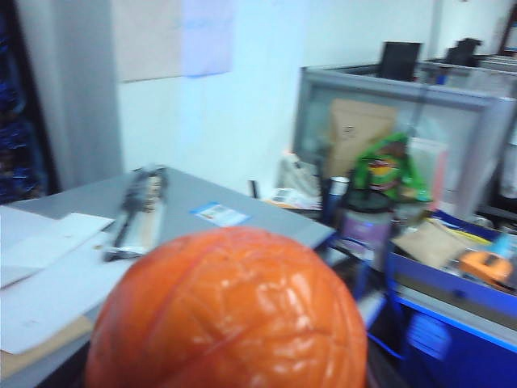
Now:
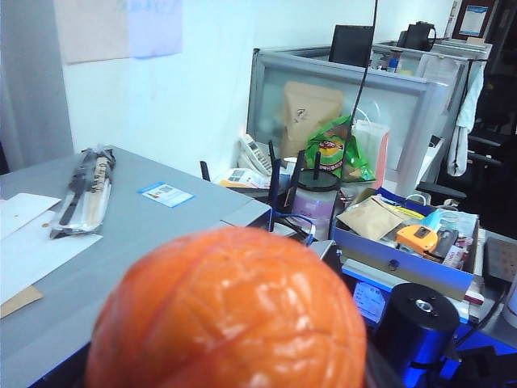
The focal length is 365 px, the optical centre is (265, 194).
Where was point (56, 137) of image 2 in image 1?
[108, 156]
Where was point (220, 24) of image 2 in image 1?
[269, 42]
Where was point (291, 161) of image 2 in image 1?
[338, 180]
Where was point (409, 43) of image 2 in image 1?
[455, 60]
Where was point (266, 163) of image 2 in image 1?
[312, 183]
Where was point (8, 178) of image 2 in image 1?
[60, 197]
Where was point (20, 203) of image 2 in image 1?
[72, 223]
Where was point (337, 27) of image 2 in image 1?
[387, 43]
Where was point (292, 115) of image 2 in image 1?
[340, 133]
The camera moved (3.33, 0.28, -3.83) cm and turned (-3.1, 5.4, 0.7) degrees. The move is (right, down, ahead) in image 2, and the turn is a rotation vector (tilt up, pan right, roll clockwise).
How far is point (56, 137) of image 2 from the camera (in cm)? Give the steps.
Match in image 1: (108, 156)
Lens distortion: small
With the camera's turn undone = (108, 156) rotated by (3.1, -5.4, -0.7) degrees = (63, 136)
Parallax in x = 63 - 56 = 7 px, too small to triangulate
Depth by eye ≈ 70.2 cm
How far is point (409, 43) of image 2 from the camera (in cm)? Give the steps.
Match in image 1: (455, 60)
Lens distortion: small
With the camera's turn undone = (455, 60) rotated by (3.1, -5.4, -0.7) degrees = (415, 41)
Parallax in x = 415 - 409 = 6 px, too small to triangulate
Depth by eye ≈ 261.4 cm
